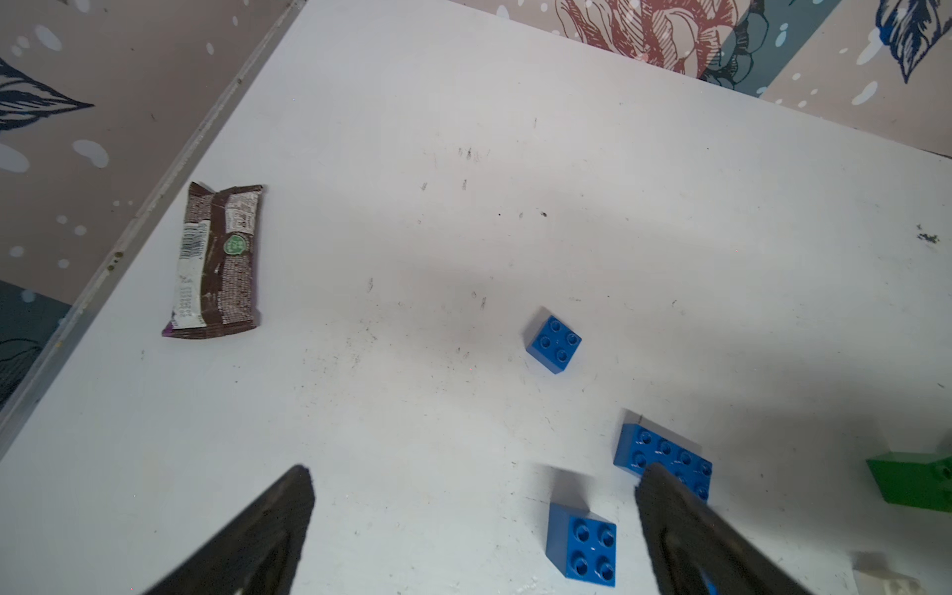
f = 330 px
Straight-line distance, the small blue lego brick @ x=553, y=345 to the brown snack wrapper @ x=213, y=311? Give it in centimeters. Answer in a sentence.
The distance from the small blue lego brick @ x=553, y=345 to the brown snack wrapper @ x=213, y=311 is 26.3 cm.

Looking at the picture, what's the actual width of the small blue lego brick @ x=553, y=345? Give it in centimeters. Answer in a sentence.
For the small blue lego brick @ x=553, y=345, the width is 3.1 cm.

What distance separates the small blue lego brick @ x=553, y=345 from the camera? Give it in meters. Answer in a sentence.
The small blue lego brick @ x=553, y=345 sits 0.270 m from the camera.

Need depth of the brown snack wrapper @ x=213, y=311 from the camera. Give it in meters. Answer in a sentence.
Along the camera's viewing axis, the brown snack wrapper @ x=213, y=311 is 0.252 m out.

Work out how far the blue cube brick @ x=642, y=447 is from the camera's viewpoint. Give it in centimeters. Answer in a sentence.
The distance between the lens and the blue cube brick @ x=642, y=447 is 25.1 cm.

